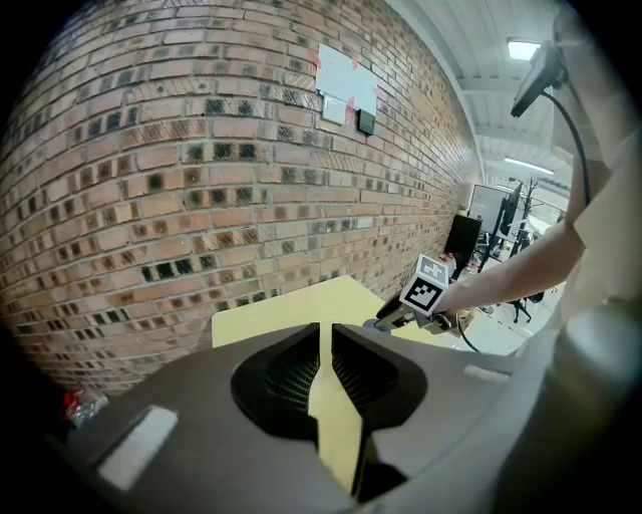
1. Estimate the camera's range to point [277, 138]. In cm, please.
36.3 cm
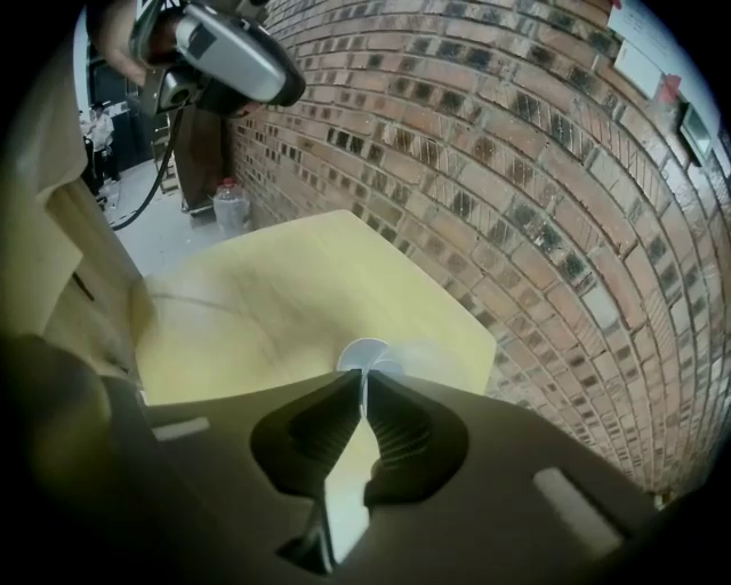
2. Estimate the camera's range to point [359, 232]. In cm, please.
48.3 cm
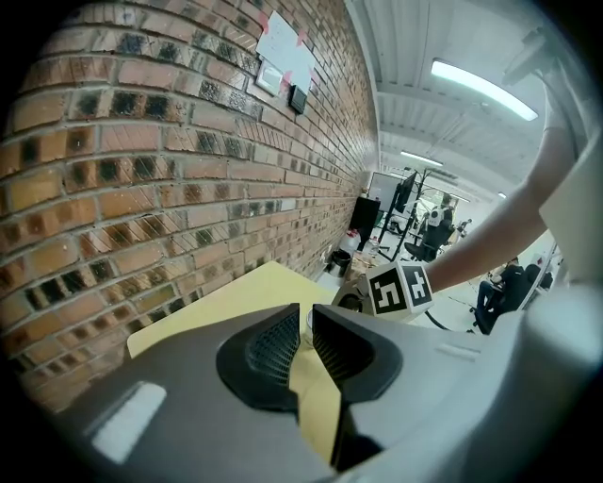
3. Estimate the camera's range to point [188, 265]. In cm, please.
31.9 cm
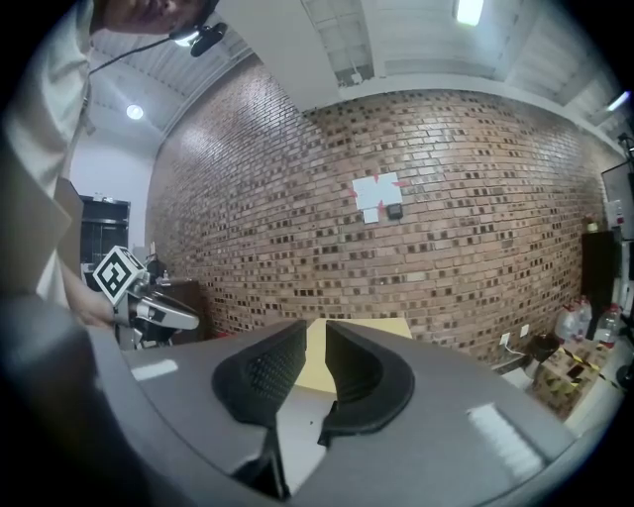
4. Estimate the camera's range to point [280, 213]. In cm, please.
117.1 cm
